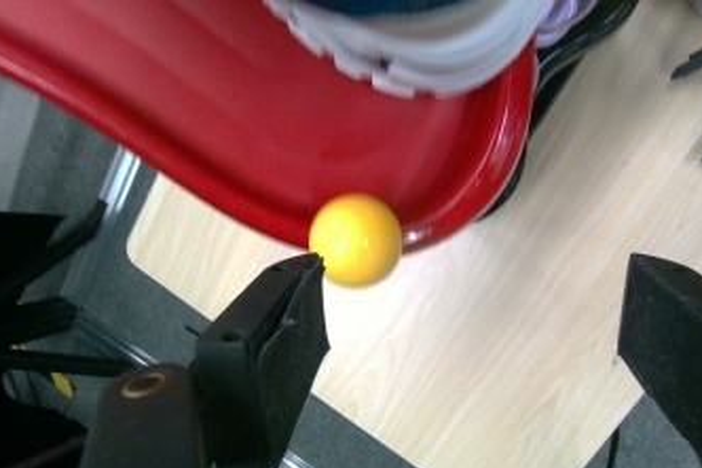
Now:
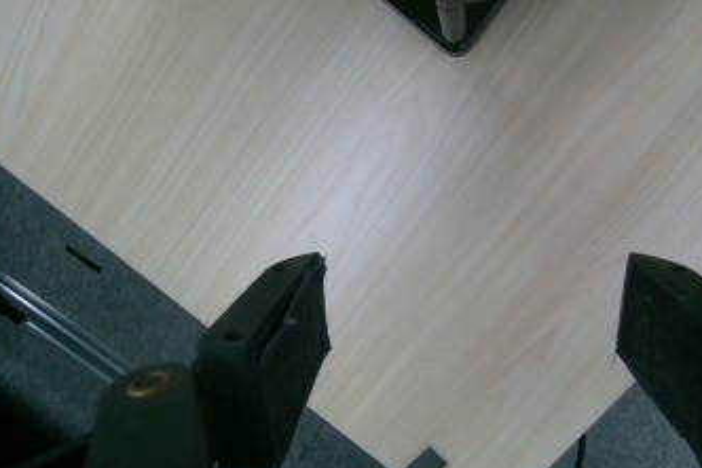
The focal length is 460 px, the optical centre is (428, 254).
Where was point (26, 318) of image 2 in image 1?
hidden
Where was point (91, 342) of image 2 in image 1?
hidden
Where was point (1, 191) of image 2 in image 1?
[137, 287]
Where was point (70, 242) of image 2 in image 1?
[189, 322]
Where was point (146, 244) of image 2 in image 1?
hidden
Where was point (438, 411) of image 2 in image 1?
[485, 453]
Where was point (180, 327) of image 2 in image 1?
hidden
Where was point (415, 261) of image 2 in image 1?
[458, 353]
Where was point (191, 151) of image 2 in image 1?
hidden
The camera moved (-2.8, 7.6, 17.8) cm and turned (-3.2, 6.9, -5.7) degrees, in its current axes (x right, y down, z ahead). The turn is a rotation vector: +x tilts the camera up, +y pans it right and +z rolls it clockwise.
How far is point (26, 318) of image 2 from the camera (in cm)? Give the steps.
In image 1: hidden, so can't triangulate
Estimated depth ~ 107.9 cm
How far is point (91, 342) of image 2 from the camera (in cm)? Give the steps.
In image 1: hidden, so can't triangulate
Estimated depth ~ 107.6 cm
